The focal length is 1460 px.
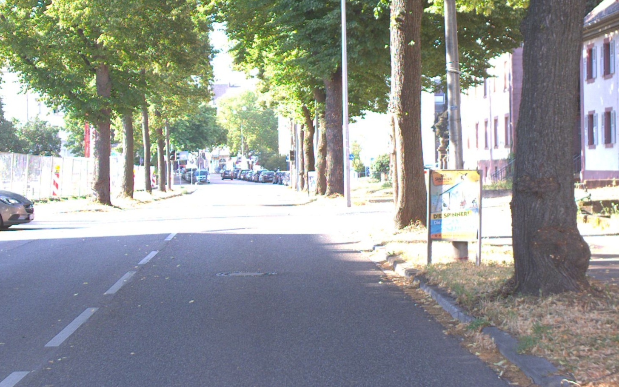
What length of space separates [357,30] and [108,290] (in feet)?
92.6

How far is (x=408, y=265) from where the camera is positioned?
63.9 ft

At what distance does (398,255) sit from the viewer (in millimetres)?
20642

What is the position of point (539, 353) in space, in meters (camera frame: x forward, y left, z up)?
(10.31, -1.62, -1.11)

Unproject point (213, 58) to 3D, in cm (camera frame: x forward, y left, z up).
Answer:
(7836, 517, 723)

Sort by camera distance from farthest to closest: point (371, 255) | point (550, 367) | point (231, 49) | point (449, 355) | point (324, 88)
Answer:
point (231, 49) > point (324, 88) > point (371, 255) > point (449, 355) > point (550, 367)

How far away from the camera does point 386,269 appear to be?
1936cm

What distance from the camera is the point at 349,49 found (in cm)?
4832

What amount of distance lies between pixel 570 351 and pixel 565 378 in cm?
85

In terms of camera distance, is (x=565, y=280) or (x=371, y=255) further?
(x=371, y=255)

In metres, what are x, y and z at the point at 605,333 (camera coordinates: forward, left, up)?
(11.07, -2.23, -1.05)

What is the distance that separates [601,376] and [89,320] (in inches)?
235

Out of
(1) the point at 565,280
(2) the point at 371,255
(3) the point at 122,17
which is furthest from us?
(3) the point at 122,17

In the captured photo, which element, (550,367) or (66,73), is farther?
(66,73)

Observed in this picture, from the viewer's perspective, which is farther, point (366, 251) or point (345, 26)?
point (345, 26)

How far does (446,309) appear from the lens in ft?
47.0

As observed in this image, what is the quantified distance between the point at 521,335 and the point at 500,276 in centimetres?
492

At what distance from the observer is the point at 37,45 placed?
5197 cm

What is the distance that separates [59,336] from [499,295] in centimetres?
424

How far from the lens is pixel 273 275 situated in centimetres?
1853

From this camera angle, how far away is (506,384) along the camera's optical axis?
9681 millimetres

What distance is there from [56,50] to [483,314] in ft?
138

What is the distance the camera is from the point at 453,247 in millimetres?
21423
